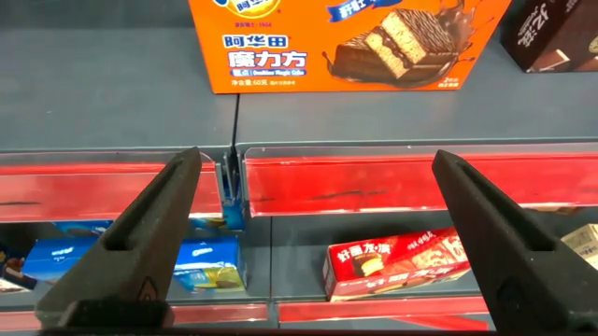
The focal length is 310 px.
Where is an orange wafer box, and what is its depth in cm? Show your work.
Pixel: (346, 42)
Edge pixels: (201, 47), (484, 47)
Size in the image = 484 − 201 = 283 px
True size ≈ 17.6 cm
Distance from the camera = focal length × true size / size in the image = 310 × 17.6 / 283 = 19.3 cm
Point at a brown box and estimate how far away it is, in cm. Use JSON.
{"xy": [556, 34], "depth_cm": 20.7}
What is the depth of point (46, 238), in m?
0.466
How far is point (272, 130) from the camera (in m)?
0.196
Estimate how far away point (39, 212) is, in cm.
19.8
